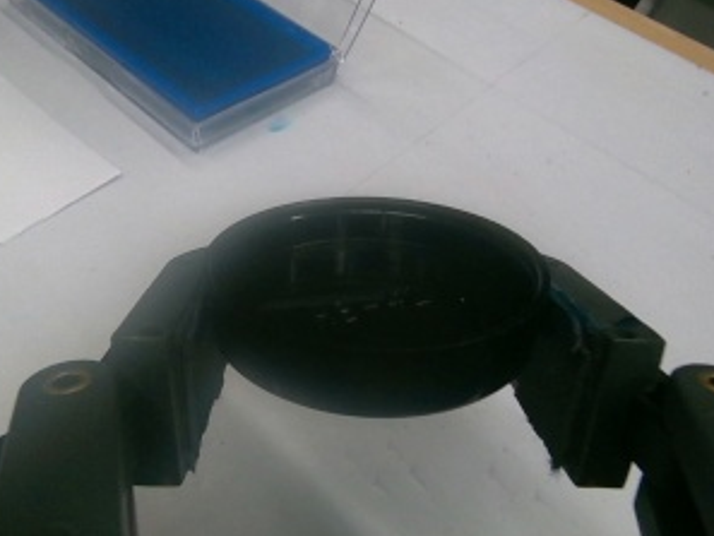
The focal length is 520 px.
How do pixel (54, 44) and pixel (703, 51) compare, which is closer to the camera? Pixel (54, 44).
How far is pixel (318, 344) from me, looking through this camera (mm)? About 68 millimetres.
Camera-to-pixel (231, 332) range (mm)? About 74 millimetres.
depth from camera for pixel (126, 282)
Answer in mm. About 164 millimetres.
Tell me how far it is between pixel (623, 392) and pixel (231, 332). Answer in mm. About 53 millimetres.
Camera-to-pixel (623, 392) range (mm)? About 69 millimetres.
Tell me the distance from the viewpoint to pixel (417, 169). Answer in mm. About 231 millimetres.
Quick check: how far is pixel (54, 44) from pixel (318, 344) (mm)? About 236 millimetres.
